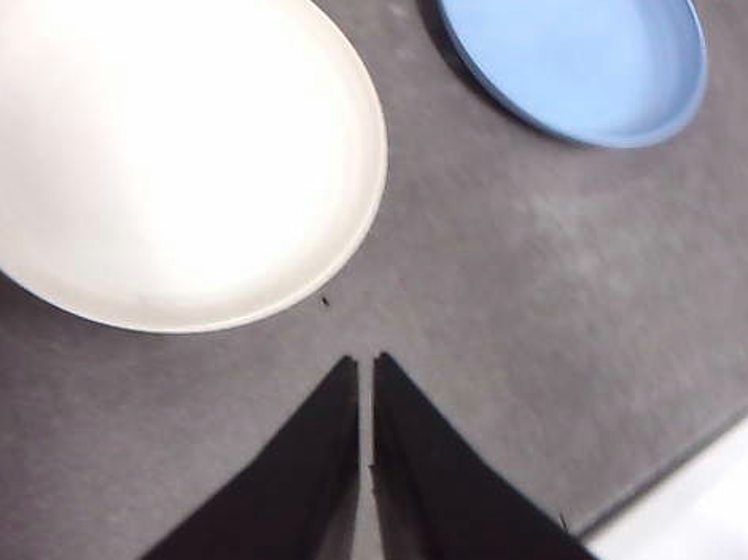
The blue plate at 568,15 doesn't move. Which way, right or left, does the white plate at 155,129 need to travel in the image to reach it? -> right
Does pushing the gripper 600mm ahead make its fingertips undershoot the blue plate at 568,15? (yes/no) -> no
